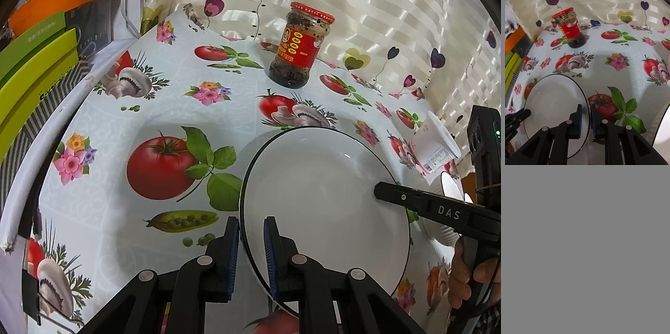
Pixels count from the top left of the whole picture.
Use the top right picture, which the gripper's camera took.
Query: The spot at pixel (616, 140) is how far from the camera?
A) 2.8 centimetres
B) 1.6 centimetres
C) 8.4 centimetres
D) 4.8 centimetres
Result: D
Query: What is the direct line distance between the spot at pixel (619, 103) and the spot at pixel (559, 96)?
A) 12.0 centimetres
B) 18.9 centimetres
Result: A
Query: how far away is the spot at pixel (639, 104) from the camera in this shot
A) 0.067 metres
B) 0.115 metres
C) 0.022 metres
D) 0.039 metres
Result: B
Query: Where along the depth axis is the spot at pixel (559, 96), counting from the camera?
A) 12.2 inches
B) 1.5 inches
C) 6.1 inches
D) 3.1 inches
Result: C
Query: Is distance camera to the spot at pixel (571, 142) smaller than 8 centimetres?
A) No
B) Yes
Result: A
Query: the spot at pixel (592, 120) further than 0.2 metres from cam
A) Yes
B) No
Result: B
